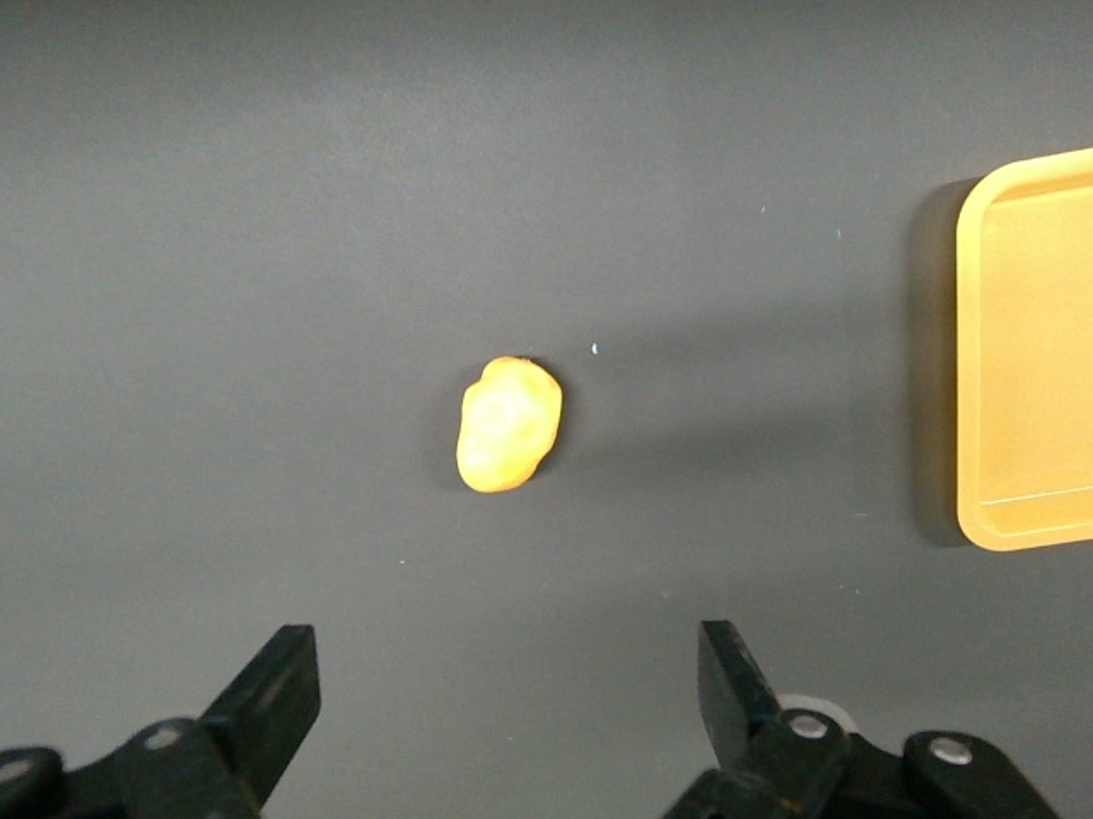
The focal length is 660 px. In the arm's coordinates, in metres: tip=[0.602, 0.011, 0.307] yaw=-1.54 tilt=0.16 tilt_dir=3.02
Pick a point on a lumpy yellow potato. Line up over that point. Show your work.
Lumpy yellow potato: at (514, 405)
Spot straight below the gripper: (545, 407)
Error right in the picture ~ -0.019 m
Error up in the picture ~ 0.004 m
Picture right, in the arm's axes = (cos(yaw), sin(yaw)) = (cos(-1.54), sin(-1.54)) = (0.031, -1.000)
Picture up, in the arm's axes = (-sin(yaw), cos(yaw)) = (1.000, 0.031)
Move = error right * picture right + error up * picture up = -0.019 * (0.031, -1.000) + 0.004 * (1.000, 0.031) = (0.003, 0.019) m
Goal = tip + move = (0.602, 0.011) + (0.003, 0.019) = (0.605, 0.030) m
Length of the move = sqrt(0.003**2 + 0.019**2) = 0.019 m
Lined up before moving (within 0.02 m)? 0.019 < 0.02, so yes
